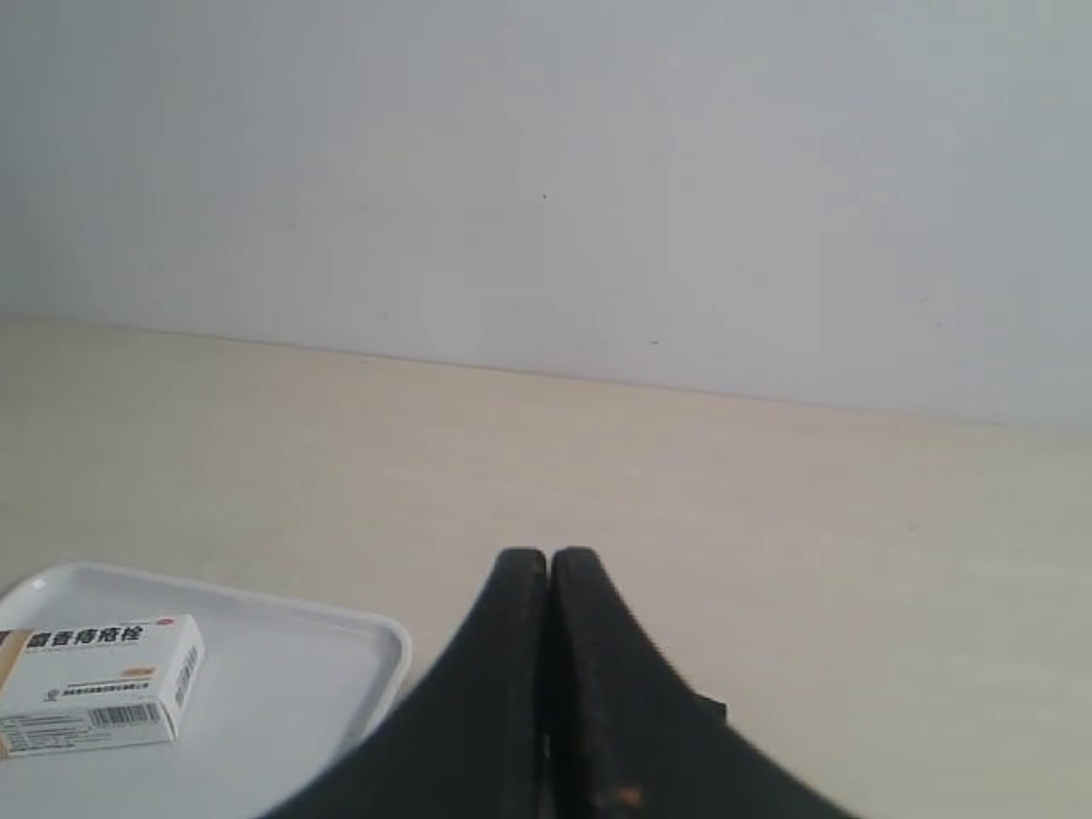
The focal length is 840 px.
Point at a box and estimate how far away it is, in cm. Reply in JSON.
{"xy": [81, 686], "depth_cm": 41.2}
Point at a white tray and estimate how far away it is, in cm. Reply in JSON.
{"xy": [301, 678], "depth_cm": 45.9}
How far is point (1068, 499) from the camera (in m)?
0.58
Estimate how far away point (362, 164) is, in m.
0.67
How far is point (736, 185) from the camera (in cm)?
60.2
